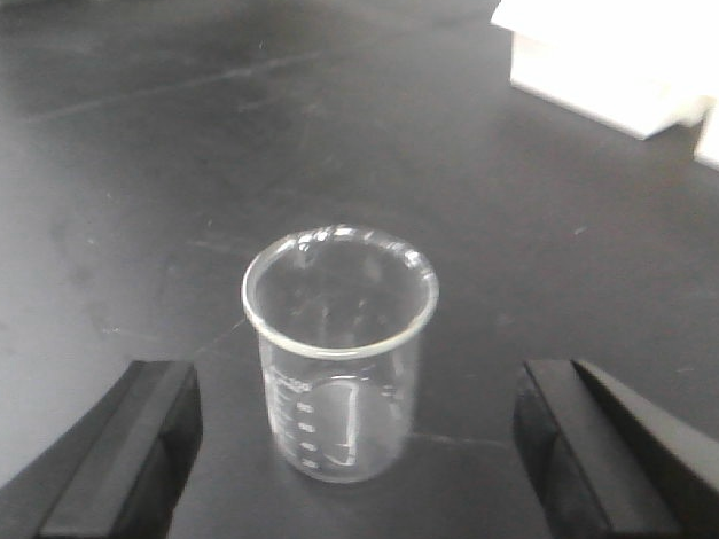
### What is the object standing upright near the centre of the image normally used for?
It is normally used for holding and roughly measuring liquids.

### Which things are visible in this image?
A clear beaker, a dark surface, two dark gripper fingers and some white objects are visible.

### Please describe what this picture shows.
The picture shows an empty, clear beaker with white markings standing on a dark surface, with two dark gripper fingers in the foreground and white objects at the upper right.

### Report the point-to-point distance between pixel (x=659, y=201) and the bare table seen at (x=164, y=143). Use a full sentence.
The real-world distance between pixel (x=659, y=201) and the bare table seen at (x=164, y=143) is approximately 32.1 centimetres.

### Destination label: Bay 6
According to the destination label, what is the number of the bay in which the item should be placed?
The item should be placed in bay 6.

